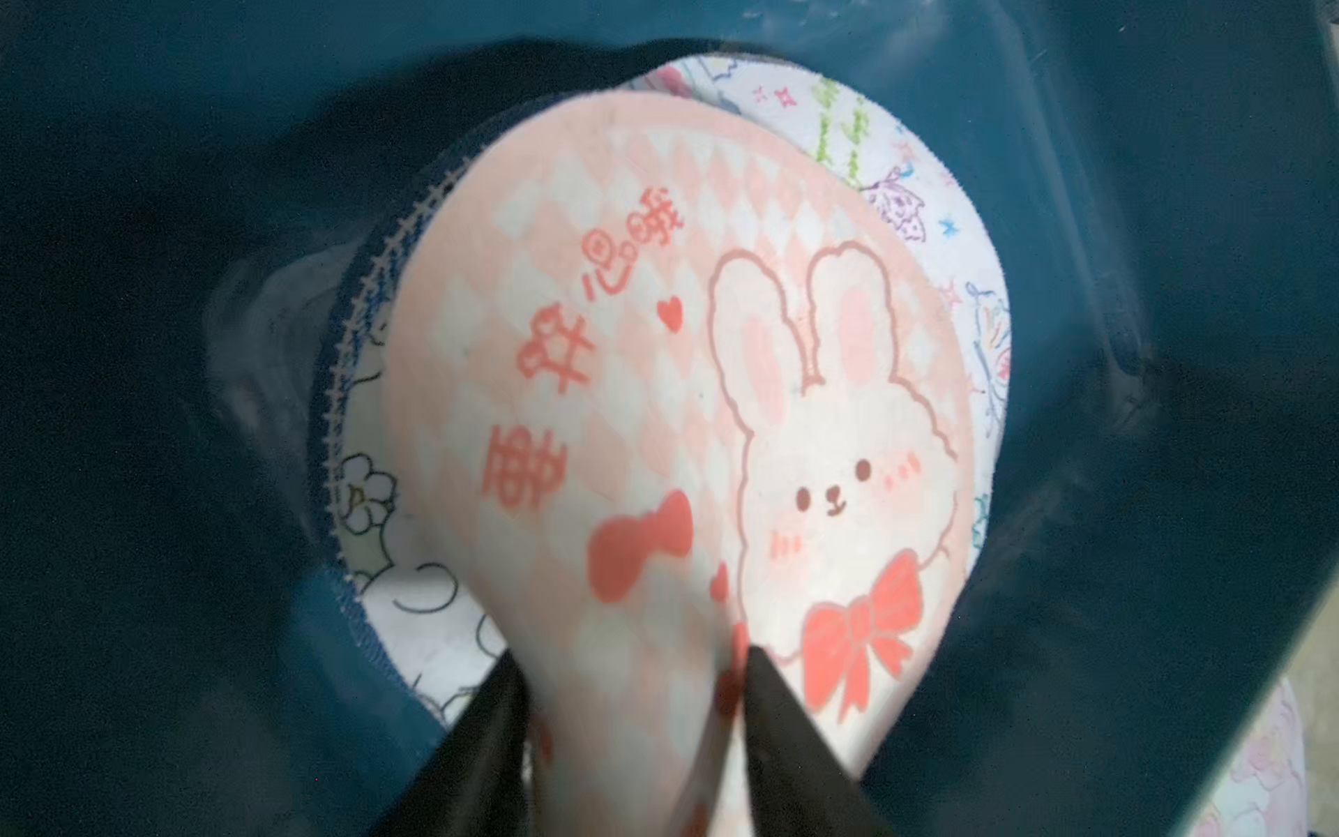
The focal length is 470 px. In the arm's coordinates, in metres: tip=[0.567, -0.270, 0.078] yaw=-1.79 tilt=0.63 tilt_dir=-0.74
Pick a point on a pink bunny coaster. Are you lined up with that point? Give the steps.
Pink bunny coaster: at (724, 436)
Where the gripper would land if lowered straight down: (657, 673)
Offset right in the picture ≈ 0.018 m
Offset up in the picture ≈ 0.045 m
Picture right, in the arm's axes = (cos(yaw), sin(yaw)) = (cos(-1.79), sin(-1.79)) = (-0.217, -0.976)
Picture up, in the arm's axes = (-sin(yaw), cos(yaw)) = (0.976, -0.217)
Move = offset right · picture right + offset up · picture up = 0.018 · (-0.217, -0.976) + 0.045 · (0.976, -0.217) = (0.040, -0.027) m
Goal = tip + move = (0.567, -0.270) + (0.040, -0.027) = (0.607, -0.297) m
Distance to move = √(0.040² + (-0.027)²) = 0.048 m
Lined up (within 0.02 m)? 0.048 ≥ 0.02, so no
